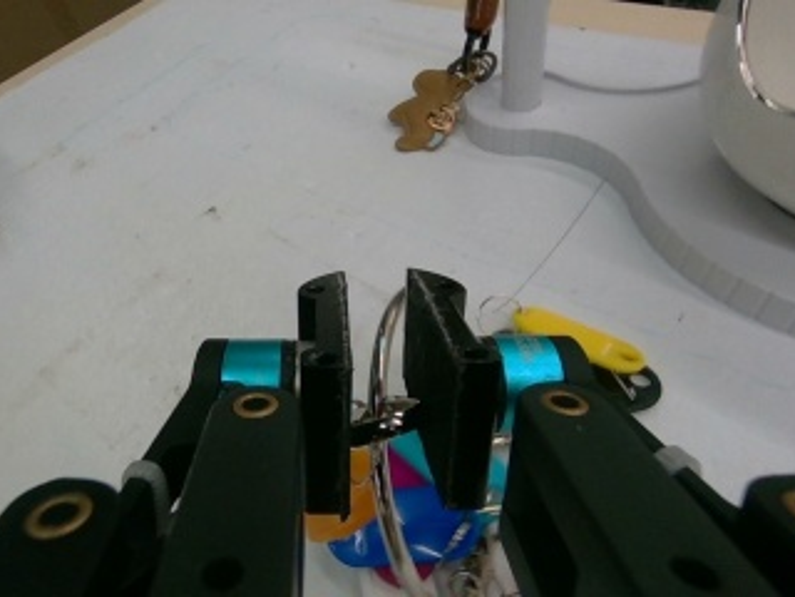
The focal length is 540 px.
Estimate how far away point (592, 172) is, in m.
0.257
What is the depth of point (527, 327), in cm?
19.7
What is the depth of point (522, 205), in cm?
25.4
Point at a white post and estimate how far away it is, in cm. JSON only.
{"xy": [527, 43], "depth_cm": 25.5}
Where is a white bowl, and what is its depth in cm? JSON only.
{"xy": [776, 46], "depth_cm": 19.2}
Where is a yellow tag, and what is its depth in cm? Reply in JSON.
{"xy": [614, 354], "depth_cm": 18.8}
